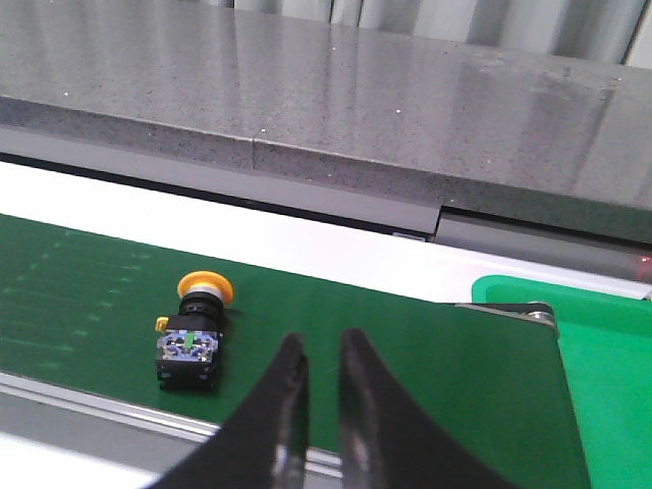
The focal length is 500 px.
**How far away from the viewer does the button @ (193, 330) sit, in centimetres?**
32.1 centimetres

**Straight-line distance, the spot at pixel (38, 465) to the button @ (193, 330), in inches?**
5.4 inches

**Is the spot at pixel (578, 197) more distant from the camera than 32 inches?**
nope

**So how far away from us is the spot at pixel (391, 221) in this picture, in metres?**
0.588 metres

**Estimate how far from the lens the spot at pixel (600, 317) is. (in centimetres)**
48.3 centimetres

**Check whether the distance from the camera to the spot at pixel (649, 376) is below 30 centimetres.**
nope

